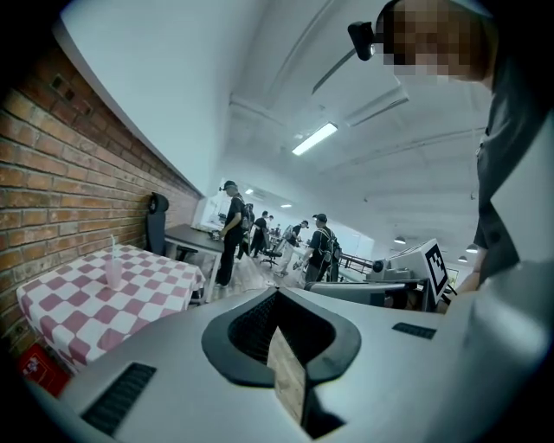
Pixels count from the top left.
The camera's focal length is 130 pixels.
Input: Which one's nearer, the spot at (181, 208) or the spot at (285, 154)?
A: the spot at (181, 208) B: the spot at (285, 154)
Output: A: the spot at (181, 208)
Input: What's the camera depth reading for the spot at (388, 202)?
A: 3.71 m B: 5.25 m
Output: A: 3.71 m
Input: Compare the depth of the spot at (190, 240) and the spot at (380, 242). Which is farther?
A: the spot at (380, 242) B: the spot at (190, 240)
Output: A: the spot at (380, 242)
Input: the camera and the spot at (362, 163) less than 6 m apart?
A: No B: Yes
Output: B: Yes
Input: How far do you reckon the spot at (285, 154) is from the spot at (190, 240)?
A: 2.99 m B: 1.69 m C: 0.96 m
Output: A: 2.99 m
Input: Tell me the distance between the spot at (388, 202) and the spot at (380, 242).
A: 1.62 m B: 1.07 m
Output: A: 1.62 m
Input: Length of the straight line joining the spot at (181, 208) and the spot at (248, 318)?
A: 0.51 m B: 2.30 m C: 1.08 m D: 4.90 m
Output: B: 2.30 m
